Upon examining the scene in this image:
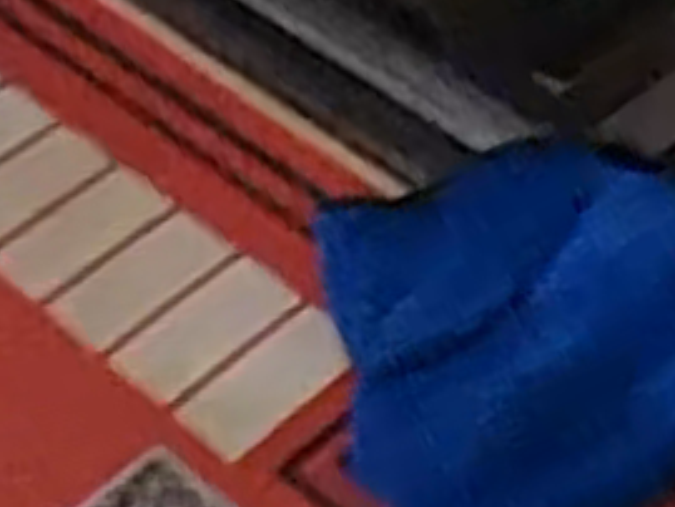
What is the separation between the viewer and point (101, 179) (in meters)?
0.707

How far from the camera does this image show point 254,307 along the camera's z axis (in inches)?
25.66

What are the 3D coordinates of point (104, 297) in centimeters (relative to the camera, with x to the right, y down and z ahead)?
(-8.5, 1.6, 65.4)

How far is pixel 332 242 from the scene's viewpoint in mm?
638

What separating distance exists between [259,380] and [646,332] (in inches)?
5.52

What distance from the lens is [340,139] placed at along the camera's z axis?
70.1 centimetres

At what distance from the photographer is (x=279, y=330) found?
0.645 metres

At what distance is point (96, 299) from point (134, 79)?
0.122m

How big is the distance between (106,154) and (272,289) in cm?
10.3

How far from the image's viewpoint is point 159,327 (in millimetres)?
648

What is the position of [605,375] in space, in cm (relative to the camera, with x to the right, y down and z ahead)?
(8.9, 4.0, 58.2)

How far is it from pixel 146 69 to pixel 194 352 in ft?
0.496

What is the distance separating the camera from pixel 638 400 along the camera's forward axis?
581 mm

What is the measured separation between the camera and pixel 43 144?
0.729 meters

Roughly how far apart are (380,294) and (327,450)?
0.194 ft

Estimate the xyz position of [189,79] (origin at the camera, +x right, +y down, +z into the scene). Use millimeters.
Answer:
(-59, -70, 727)

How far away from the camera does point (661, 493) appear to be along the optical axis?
0.570 meters
